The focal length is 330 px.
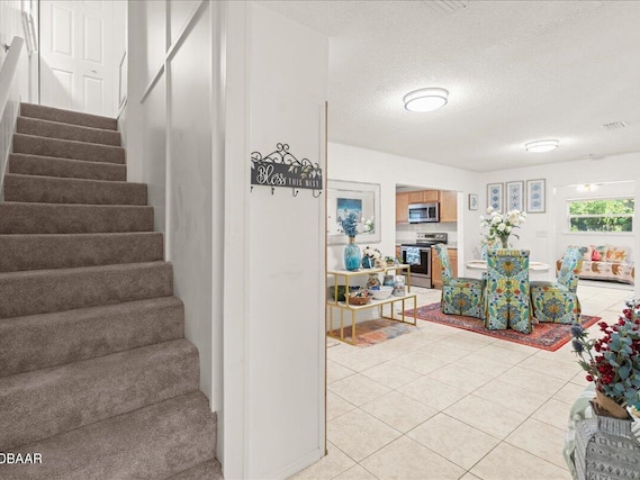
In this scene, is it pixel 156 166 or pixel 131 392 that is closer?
pixel 131 392

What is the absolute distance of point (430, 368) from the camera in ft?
10.6

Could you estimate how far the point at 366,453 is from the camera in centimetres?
199

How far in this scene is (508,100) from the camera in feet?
10.8

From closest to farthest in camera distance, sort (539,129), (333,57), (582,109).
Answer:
(333,57), (582,109), (539,129)

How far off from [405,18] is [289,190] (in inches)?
50.4

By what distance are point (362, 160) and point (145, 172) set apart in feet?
10.5

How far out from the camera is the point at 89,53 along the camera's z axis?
4734mm

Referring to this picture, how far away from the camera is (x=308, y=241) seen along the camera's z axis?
1907 mm

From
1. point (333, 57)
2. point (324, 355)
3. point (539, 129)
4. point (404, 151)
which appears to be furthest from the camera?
point (404, 151)

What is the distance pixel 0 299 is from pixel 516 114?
4.63 m

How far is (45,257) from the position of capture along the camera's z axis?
1.95 metres

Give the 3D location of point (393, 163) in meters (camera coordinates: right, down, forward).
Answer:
(1.22, -1.29, 5.59)

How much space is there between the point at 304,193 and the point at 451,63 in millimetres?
1671

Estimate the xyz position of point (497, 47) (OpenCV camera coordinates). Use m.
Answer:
(1.23, -1.33, 2.33)

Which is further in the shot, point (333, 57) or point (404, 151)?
point (404, 151)

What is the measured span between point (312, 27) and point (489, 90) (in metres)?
1.91

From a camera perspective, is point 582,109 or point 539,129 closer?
point 582,109

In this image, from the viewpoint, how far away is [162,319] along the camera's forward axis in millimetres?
1895

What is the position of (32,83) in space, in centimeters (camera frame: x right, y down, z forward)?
(-371, -201, 414)

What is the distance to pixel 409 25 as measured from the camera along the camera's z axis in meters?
2.08

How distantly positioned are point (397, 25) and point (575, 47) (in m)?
1.32

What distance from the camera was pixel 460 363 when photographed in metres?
3.34
